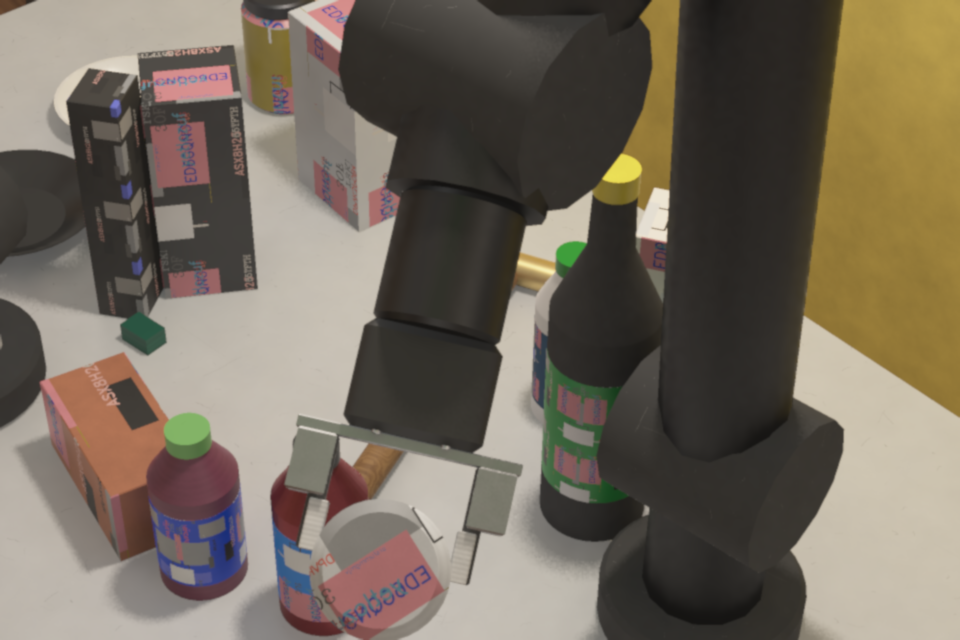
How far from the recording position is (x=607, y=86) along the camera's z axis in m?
0.921

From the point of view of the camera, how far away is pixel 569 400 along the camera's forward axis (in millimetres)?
1263

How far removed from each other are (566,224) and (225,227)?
0.299 meters

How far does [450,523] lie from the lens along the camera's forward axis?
53.37 inches

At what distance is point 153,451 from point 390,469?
0.571ft

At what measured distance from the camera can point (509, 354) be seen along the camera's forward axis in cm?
149.1

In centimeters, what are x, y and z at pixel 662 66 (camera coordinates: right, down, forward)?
(18.1, -25.2, 188.5)

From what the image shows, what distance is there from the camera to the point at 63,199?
1624mm

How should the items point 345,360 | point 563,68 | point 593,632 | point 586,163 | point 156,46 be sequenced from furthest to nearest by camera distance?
point 156,46, point 345,360, point 593,632, point 586,163, point 563,68

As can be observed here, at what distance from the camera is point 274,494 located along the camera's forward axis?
1223 mm

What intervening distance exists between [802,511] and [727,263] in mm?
229

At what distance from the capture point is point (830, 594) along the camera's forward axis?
131.0 cm

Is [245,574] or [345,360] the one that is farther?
[345,360]

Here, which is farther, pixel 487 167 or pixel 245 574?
pixel 245 574

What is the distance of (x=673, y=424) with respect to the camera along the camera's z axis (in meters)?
1.144

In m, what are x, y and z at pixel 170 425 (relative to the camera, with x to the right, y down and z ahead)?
(-0.201, 0.069, 1.235)

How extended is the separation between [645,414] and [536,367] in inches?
9.80
